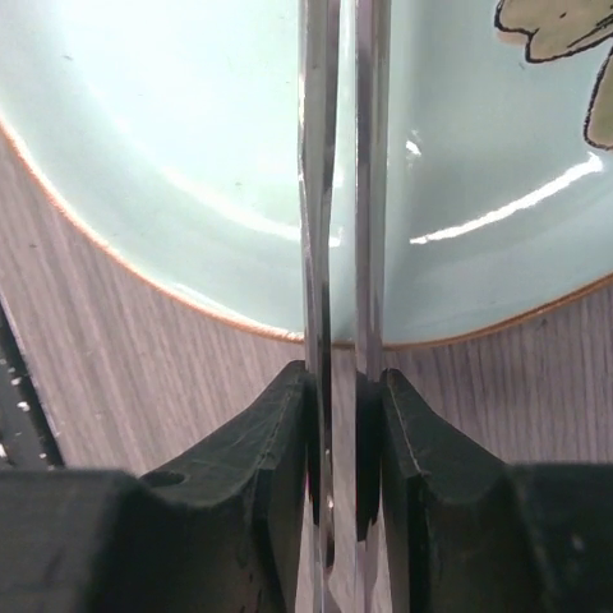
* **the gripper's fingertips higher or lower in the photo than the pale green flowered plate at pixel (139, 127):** lower
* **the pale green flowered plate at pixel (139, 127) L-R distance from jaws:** 5 centimeters to the left
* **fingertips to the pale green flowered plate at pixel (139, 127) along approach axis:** 4 centimeters
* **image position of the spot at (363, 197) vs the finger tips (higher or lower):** higher
